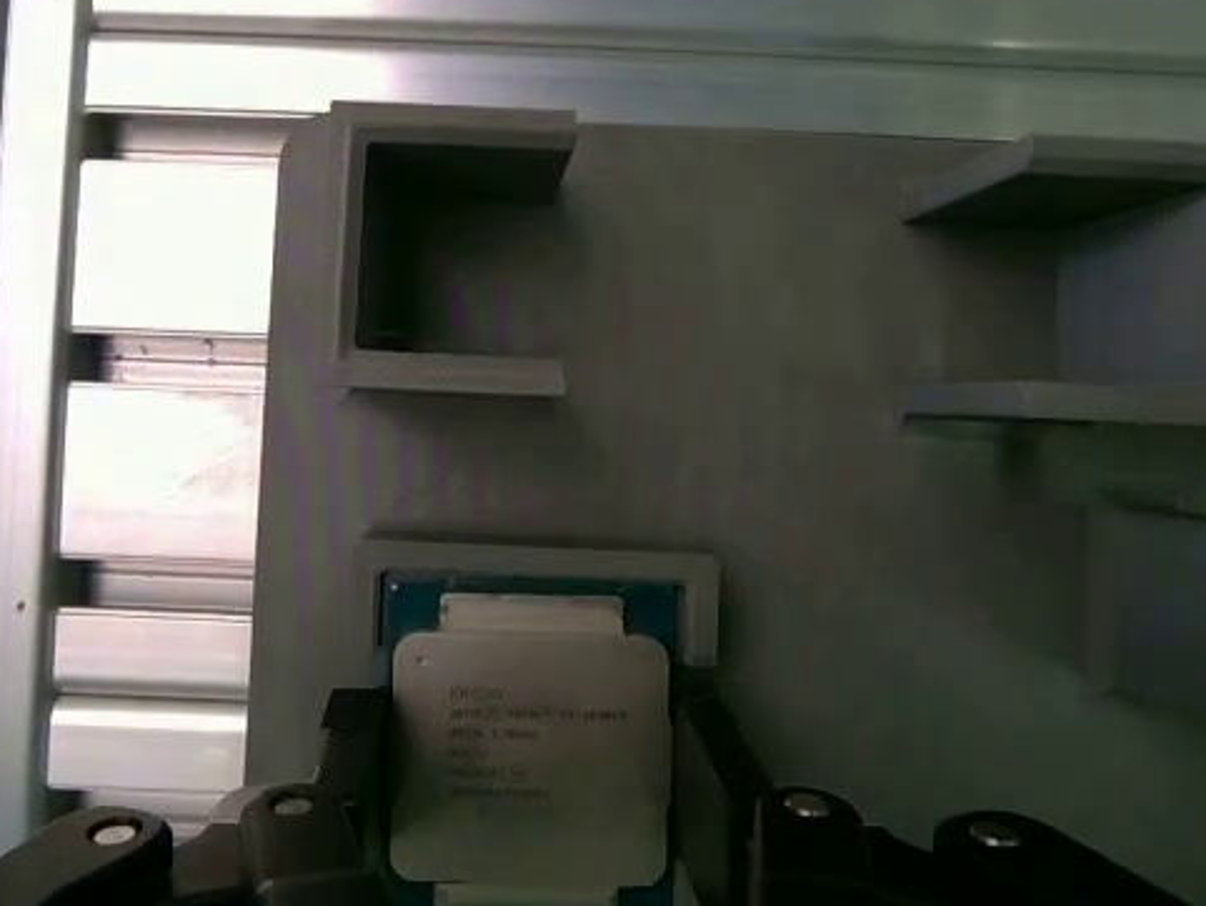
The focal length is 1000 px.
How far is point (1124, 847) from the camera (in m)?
0.165
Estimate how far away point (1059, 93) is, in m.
0.179
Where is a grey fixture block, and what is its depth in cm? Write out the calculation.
Location: (1149, 236)
Endpoints: (1087, 421), (1091, 140)
Apparent size = √((1091 - 1087)² + (421 - 140)²) = 281 px
True size ≈ 3.8 cm
Distance = focal length · true size / apparent size = 1000 · 3.8 / 281 = 13.5 cm
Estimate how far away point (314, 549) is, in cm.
16.8
